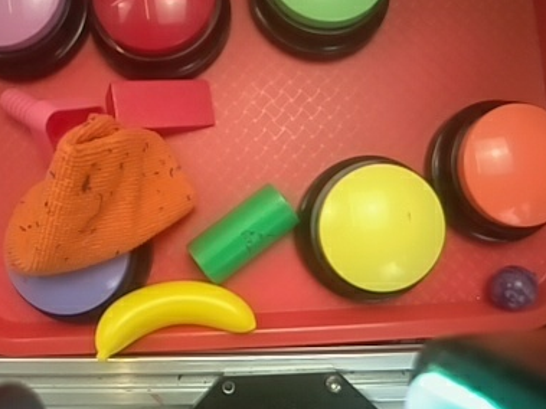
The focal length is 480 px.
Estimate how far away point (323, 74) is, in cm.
29.5
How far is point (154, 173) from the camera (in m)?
0.262
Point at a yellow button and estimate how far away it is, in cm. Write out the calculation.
Location: (382, 218)
Edges: (336, 273), (426, 183)
Size in pixels = sqrt((426 - 336)^2 + (273 - 183)^2) = 127 px
True size: about 6.9 cm
Distance from the camera = focal length * true size / size in pixels = 480 * 6.9 / 127 = 26.1 cm
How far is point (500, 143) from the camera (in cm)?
26.0
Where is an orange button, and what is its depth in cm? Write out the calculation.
Location: (516, 163)
Edges: (518, 104), (518, 226)
Size in pixels = 226 - 104 = 122 px
True size: about 6.9 cm
Distance from the camera = focal length * true size / size in pixels = 480 * 6.9 / 122 = 27.1 cm
